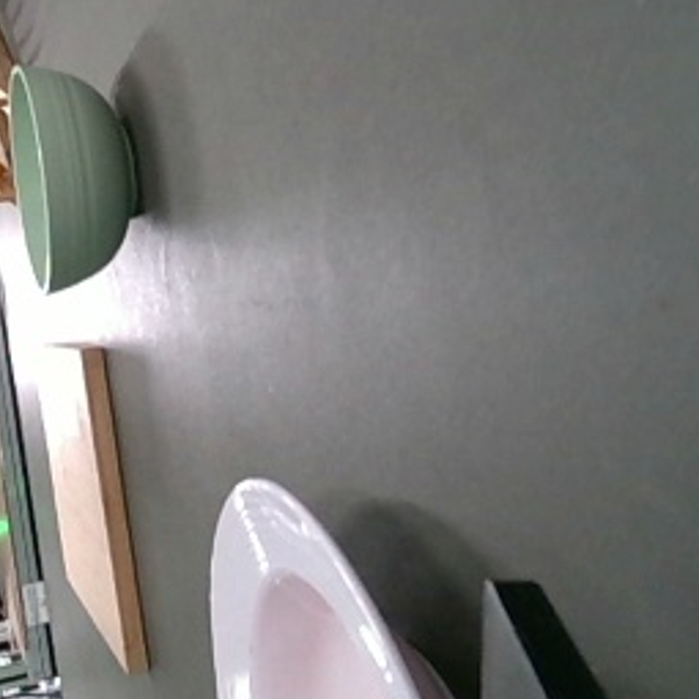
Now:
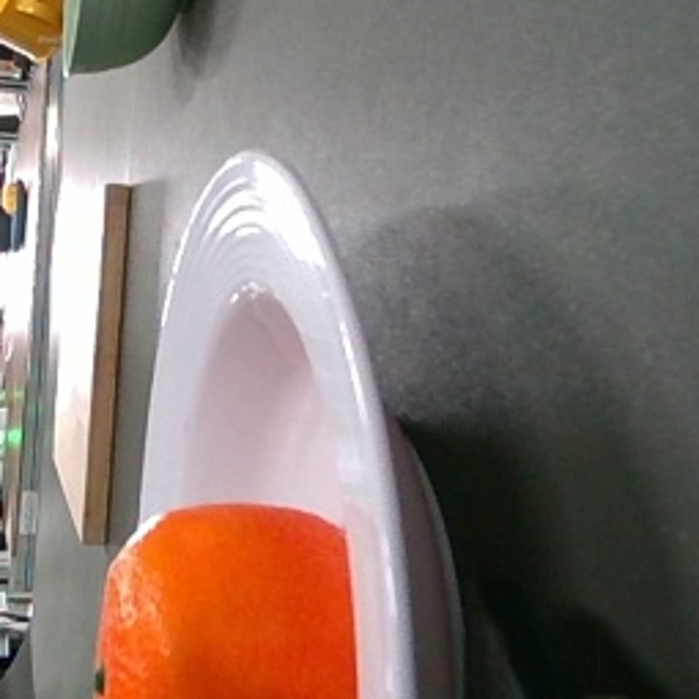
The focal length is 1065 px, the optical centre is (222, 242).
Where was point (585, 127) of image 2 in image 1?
[521, 501]
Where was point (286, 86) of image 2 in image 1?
[262, 346]
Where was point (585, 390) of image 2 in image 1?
hidden
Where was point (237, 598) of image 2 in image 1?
out of view
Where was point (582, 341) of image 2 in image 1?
hidden
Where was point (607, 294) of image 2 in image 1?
hidden
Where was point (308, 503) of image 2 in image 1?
out of view
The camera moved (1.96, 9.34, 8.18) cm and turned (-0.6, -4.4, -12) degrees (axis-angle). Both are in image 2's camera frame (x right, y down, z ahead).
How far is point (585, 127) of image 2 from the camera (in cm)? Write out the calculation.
In image 1: (521, 501)
Lens distortion: small
With the camera's turn undone = (521, 501) rotated by (0.6, 4.4, 12) degrees = (549, 561)
Parallax in y = 561 - 127 = 434 px
Pixels from centre = 561 - 242 = 319 px
Depth = (focal length · move down - pixels from centre · move ahead) / parallax = (1065 · 9.34 - 319 · 8.18) / 434 = (9947.1 - 2609.42) / 434 = 7337.68 / 434 = 16.9 cm
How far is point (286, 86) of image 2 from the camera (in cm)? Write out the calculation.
In image 1: (262, 346)
Lens distortion: small
With the camera's turn undone = (262, 346) rotated by (0.6, 4.4, 12) degrees = (322, 350)
Parallax in y = 350 - 86 = 264 px
Pixels from centre = 350 - 242 = 108 px
Depth = (focal length · move down - pixels from centre · move ahead) / parallax = (1065 · 9.34 - 108 · 8.18) / 264 = (9947.1 - 883.44) / 264 = 9063.66 / 264 = 34.3 cm
